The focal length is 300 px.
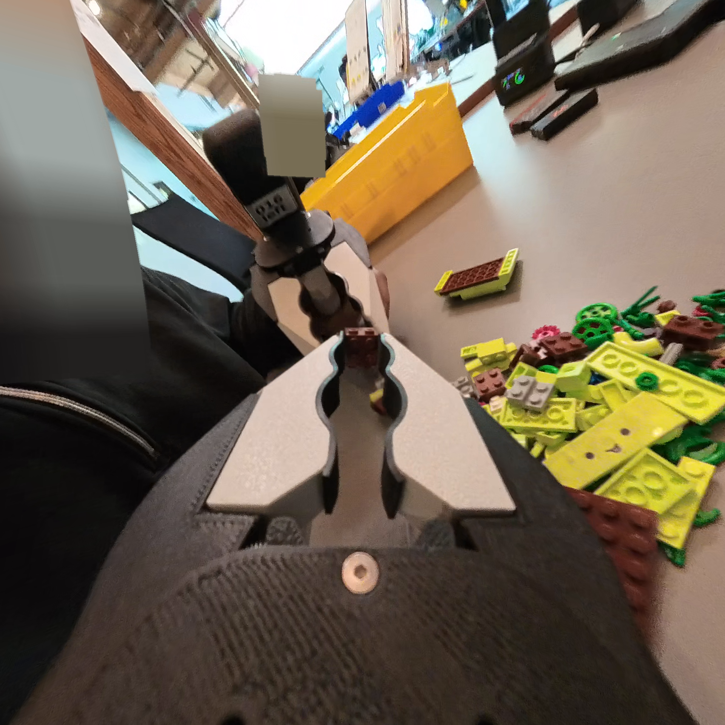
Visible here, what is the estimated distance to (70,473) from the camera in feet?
0.588

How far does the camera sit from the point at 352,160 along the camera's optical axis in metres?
0.575

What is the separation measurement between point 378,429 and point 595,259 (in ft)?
0.607

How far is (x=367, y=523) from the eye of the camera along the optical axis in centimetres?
18.3

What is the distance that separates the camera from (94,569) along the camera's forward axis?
162 mm

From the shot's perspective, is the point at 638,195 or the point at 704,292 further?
the point at 638,195

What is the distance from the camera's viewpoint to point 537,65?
438 millimetres

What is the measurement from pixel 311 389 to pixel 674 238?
225mm

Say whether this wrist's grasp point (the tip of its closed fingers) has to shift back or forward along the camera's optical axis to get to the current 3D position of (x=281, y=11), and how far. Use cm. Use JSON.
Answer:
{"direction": "forward", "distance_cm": 424.4}

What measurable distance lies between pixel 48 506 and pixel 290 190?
0.254m

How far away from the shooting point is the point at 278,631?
44 millimetres

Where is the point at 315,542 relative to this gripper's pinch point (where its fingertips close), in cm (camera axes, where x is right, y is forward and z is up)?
(-3.1, 4.6, -13.1)

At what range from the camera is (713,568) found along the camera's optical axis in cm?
9.7

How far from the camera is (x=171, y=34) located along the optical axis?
4.070 meters

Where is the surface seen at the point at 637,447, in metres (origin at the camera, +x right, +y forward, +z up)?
(0.103, 0.114, -0.032)

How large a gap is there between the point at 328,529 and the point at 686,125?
38.5cm

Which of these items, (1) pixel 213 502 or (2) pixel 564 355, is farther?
(2) pixel 564 355

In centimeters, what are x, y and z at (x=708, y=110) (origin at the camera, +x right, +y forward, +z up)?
(24.9, 21.9, 18.1)

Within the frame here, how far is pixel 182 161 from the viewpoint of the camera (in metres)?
1.548

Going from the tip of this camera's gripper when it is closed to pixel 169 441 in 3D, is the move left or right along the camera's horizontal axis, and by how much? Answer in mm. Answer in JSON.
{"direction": "left", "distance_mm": 151}

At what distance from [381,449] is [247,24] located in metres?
6.782

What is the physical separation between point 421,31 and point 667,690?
5471 millimetres

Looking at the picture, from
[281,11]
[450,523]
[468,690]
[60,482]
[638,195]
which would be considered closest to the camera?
[468,690]

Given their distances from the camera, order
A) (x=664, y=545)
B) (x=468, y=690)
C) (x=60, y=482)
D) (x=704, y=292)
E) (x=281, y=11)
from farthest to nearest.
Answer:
(x=281, y=11)
(x=60, y=482)
(x=704, y=292)
(x=664, y=545)
(x=468, y=690)

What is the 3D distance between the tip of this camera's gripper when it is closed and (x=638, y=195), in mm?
224

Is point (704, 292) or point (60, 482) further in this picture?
point (60, 482)

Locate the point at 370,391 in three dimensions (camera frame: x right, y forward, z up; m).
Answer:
(0.007, 0.259, -0.024)
